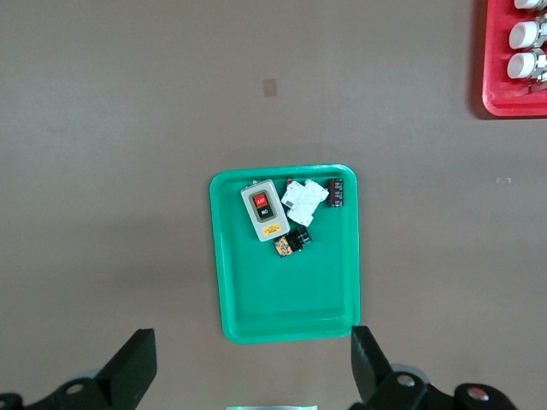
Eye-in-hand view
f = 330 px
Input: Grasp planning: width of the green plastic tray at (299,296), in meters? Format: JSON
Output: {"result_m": 0.264}
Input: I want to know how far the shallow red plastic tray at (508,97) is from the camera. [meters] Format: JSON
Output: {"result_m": 0.601}
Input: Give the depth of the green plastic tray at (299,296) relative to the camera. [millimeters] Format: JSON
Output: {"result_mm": 648}
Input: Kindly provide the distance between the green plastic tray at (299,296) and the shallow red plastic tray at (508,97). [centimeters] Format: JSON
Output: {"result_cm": 53.6}
